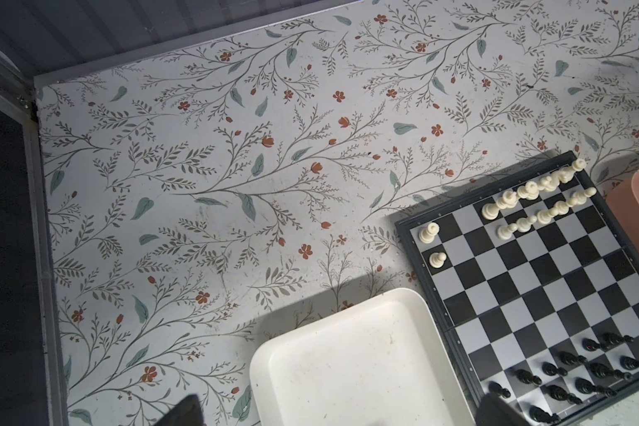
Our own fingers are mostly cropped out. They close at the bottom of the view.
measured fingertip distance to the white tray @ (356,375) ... 22.3 cm
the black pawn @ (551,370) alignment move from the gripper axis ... Right 22.2 cm, then down 14.6 cm
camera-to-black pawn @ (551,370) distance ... 29.0 cm
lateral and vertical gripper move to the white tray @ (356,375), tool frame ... Right 2.2 cm, then down 16.1 cm
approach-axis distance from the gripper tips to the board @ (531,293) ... 19.3 cm
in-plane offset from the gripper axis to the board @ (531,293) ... Right 21.6 cm, then down 9.2 cm
